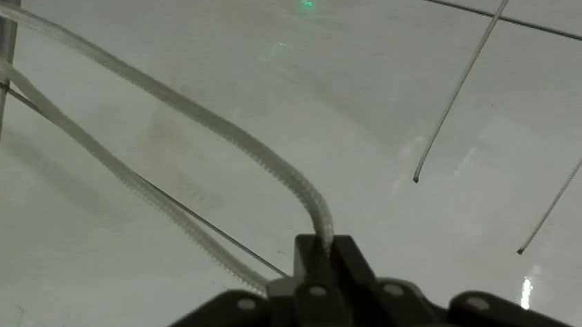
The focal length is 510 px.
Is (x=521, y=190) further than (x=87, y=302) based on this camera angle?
No

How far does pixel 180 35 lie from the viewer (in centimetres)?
50.0

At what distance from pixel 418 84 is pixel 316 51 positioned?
8.9 centimetres

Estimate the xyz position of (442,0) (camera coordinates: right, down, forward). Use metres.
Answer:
(0.109, -0.118, 0.395)

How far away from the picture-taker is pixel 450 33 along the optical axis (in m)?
0.397

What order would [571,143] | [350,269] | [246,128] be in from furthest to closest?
[246,128] > [571,143] > [350,269]

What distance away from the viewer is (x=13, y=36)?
1.988ft

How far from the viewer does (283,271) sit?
508 millimetres

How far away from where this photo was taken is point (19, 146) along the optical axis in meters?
0.646

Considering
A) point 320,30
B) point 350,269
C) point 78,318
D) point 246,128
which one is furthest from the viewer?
point 78,318

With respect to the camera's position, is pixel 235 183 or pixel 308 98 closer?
pixel 308 98

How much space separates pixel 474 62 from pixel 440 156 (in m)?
0.073

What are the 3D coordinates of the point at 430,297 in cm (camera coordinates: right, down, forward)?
(11.8, 11.5, 44.4)

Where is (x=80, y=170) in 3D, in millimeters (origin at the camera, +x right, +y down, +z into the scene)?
(-260, 8, 605)

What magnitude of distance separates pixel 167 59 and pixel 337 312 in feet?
1.441

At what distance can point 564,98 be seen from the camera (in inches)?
14.79

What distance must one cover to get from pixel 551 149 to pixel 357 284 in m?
0.298

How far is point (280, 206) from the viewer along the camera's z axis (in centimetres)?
49.1

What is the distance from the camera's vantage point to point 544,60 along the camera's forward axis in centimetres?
37.6

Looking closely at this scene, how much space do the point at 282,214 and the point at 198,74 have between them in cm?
16.0

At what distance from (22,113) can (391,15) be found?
1.558 ft

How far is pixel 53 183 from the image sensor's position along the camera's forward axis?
63.2cm

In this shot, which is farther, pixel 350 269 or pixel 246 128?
pixel 246 128
